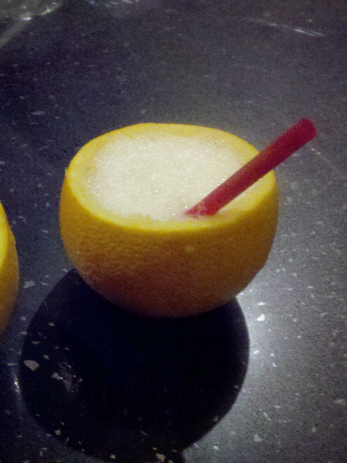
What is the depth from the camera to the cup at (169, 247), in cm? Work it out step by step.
Edges: (60, 220), (277, 220)
Real size parallel to the image plane ≈ 8.9 cm
Apparent size = 277 - 60 = 217 px
Focal length ≈ 830 px
Distance from the camera = focal length × real size / apparent size = 830 × 8.9 / 217 = 34.0 cm
